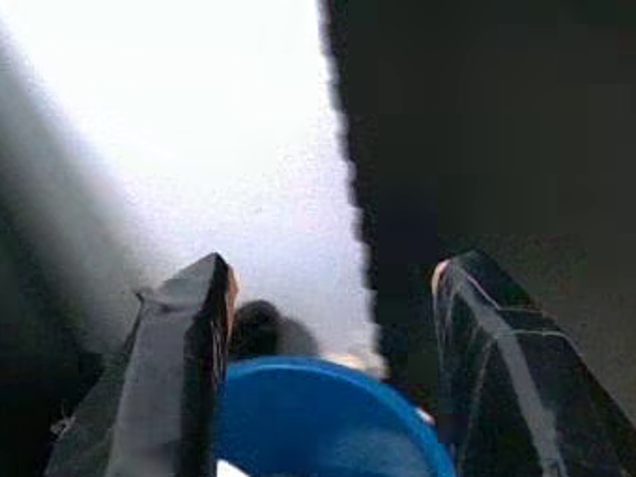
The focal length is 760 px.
1. distance camera point (528, 309)
Give it in inches. Round it. Say it as you would aloud.
Four inches
2. distance camera point (255, 122)
Give it in inches. Round it. Say it as you would aloud.
Twenty-nine inches
3. distance camera point (361, 474)
Give it in inches. Round it. Say it as you would aloud.
Thirty-one inches
4. distance camera point (92, 14)
Give it in inches. Round it. Say it as you would aloud.
Twenty-six inches
